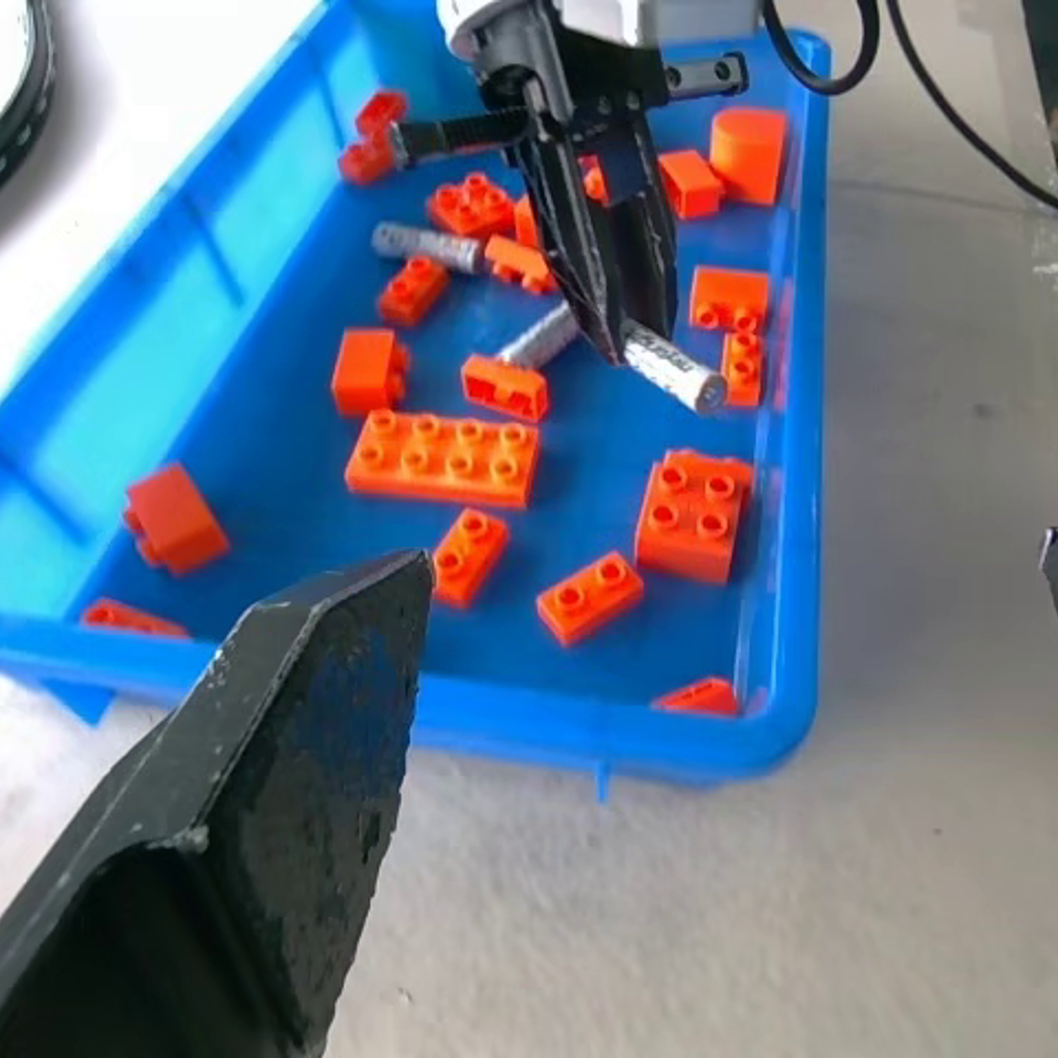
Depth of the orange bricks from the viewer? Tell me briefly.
From the viewpoint of this photo, the orange bricks is 28.6 cm away.

